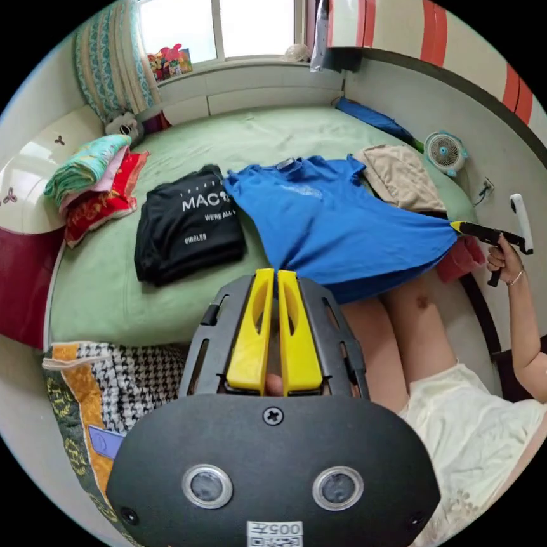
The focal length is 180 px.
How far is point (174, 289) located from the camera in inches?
19.34

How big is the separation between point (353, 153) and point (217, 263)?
93.6cm

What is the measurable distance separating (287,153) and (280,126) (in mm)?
501

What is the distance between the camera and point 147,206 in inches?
21.50

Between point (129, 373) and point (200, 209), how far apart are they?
0.594 m

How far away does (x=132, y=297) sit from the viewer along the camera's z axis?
1.512 ft

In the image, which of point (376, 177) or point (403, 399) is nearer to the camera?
point (403, 399)

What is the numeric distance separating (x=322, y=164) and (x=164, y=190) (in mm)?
672

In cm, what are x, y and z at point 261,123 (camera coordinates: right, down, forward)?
(-9.5, -115.6, 110.3)

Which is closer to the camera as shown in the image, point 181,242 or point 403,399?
point 403,399

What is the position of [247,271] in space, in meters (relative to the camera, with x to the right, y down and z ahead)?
(-0.077, -0.005, 0.520)

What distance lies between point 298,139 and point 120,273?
1.150 m

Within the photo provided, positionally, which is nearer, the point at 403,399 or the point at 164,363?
the point at 403,399

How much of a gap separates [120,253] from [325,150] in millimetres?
1090

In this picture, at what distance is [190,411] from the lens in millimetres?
45

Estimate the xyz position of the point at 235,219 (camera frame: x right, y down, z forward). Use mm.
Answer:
(-126, -177, 568)

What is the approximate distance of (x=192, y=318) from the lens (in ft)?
1.557

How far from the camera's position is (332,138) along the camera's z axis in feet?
3.063

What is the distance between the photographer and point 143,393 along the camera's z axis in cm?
41.9

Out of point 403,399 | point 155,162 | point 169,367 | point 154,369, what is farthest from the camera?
point 155,162

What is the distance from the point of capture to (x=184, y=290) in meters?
0.492

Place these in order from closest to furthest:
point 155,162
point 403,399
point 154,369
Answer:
point 403,399 → point 154,369 → point 155,162

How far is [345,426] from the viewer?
0.042 meters
